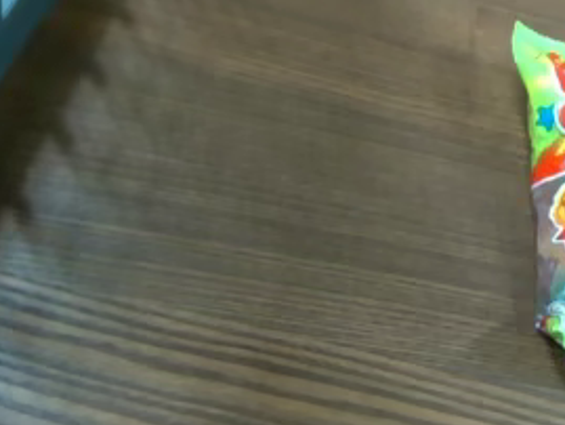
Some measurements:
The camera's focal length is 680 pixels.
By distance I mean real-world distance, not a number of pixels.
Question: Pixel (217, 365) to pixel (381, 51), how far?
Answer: I'd say 0.182 m.

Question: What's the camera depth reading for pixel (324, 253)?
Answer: About 0.274 m.

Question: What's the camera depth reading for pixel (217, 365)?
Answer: Estimated at 0.244 m.

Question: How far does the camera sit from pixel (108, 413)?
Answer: Around 0.230 m.

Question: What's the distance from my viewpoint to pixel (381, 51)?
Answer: That's 0.342 m.

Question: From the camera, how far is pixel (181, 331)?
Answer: Around 0.248 m.

